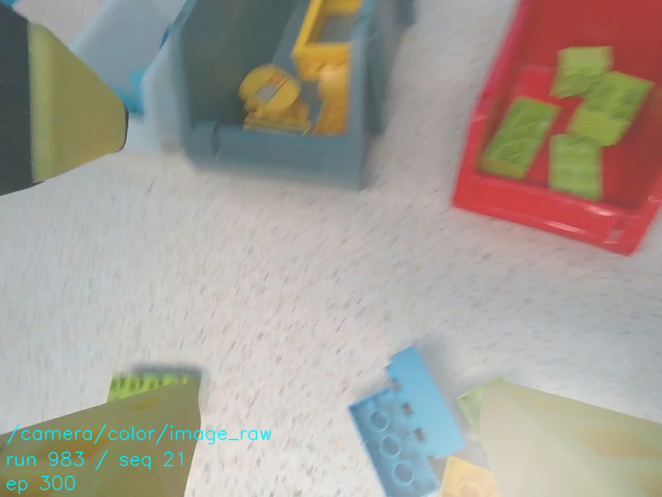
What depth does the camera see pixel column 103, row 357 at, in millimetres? I'd estimate 333 mm.
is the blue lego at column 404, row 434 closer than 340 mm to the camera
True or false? true
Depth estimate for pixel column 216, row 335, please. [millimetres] Maybe 320 mm.
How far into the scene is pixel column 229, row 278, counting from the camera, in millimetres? About 338 mm.
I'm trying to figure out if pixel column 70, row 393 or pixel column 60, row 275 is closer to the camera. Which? Pretty sure it's pixel column 70, row 393.
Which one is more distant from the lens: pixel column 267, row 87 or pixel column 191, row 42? Pixel column 267, row 87 is further away.
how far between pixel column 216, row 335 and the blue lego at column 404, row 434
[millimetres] Looks like 161 mm.
